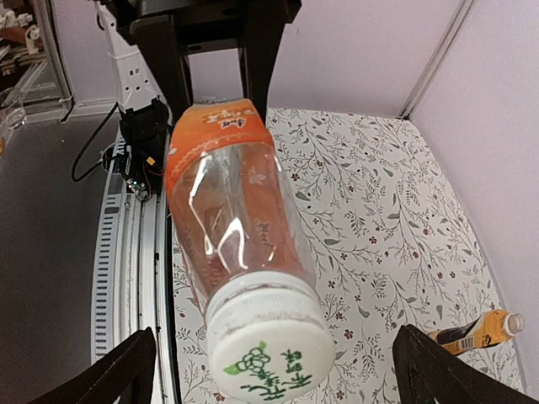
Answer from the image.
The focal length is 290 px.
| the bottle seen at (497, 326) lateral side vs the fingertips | right |
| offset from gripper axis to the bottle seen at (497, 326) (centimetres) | right 30 / down 18 |
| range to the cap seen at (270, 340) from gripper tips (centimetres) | 5 |
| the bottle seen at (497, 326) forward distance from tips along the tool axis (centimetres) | 11 |
